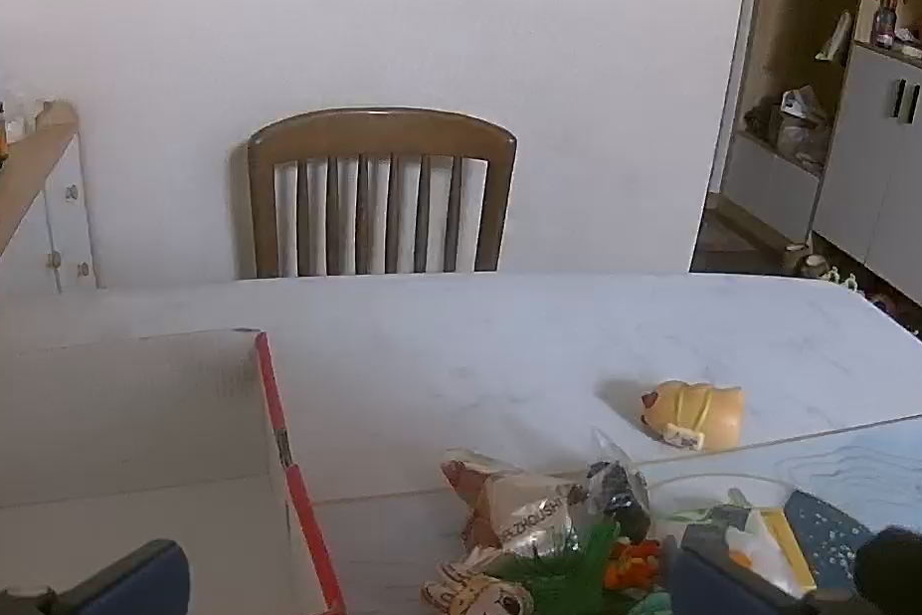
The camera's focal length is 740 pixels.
Not the length, the width: how wide is the tan toy at (696, 417)? A rough figure will do.
=> approx. 47 millimetres
Camera-to-tan toy at (696, 417) range? A rough figure will do.
=> approx. 522 millimetres
